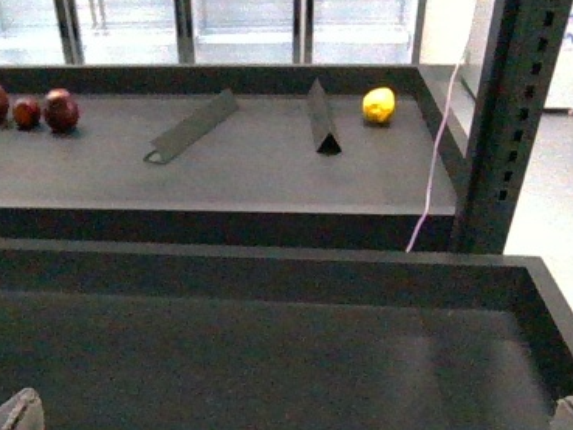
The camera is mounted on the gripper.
[request] Taking depth into account, what's the distance between the steel post located at (525, 69) and the surface at (381, 79), in m?
[reply] 0.843 metres.
[request] Taking depth into account, what's the distance between the surface at (316, 124) and the surface at (38, 110), in m?
[reply] 0.601 metres.
[request] Taking depth into account, what's the distance between the surface at (329, 199) and the surface at (539, 384), in m?
[reply] 0.461 metres.
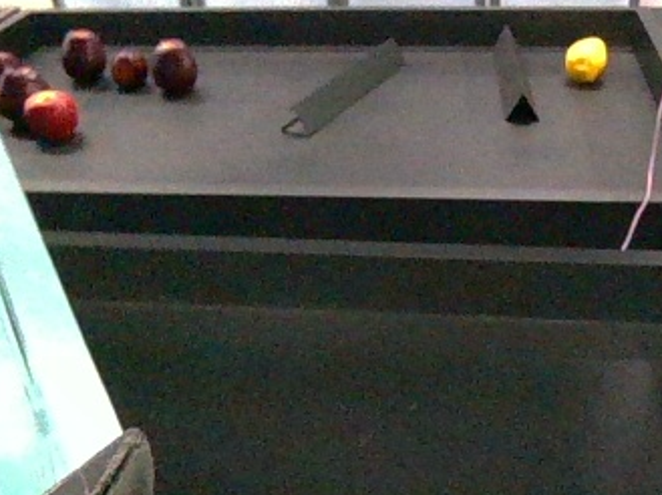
[request] Taking depth into account, what's the distance between the dark tabletop located at (377, 457) and the surface at (399, 429), in m?
[reply] 0.036 metres.
[request] Taking depth into account, what's the distance between the surface at (415, 401) and the surface at (491, 318), in m?
[reply] 0.140 metres.
[request] Taking depth into account, what's the distance between the surface at (630, 63) and the surface at (487, 401), in m?
[reply] 0.883 metres.
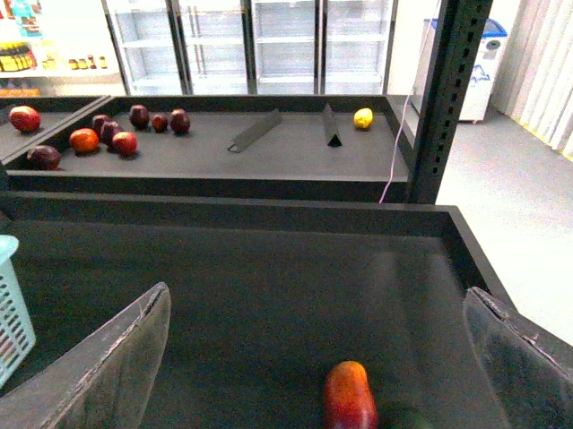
[request] Taking depth into account, what's the distance between the surface at (325, 147) and the surface at (440, 103), in m?
[reply] 0.540 metres.
[request] Taking depth into account, what's the distance between the yellow fruit located at (361, 116) and the black post located at (447, 90), in m?
[reply] 0.668 metres.
[request] Taking depth into account, what's the distance between the surface at (129, 148) and the surface at (364, 357), in m?
[reply] 0.972 metres.
